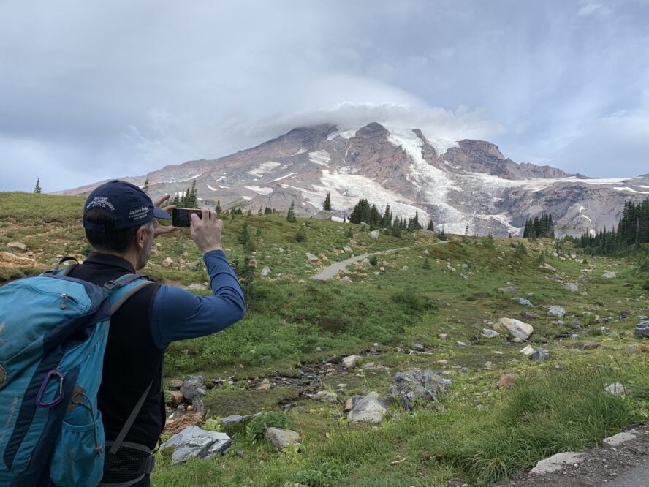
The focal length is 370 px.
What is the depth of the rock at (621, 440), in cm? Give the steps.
Opposite edges: (602, 446), (634, 433)
True span ≈ 37.7 cm
Span in pixels = √((634 − 602)² + (446 − 433)²) = 35 px
Depth = focal length × true span ÷ span in pixels = 370 × 37.7 ÷ 35 = 398.5 cm
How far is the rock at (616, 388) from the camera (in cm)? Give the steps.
Opposite edges: (604, 389), (626, 389)
True span ≈ 28.9 cm
Span in pixels = 626 − 604 = 22 px
Depth = focal length × true span ÷ span in pixels = 370 × 28.9 ÷ 22 = 486.0 cm
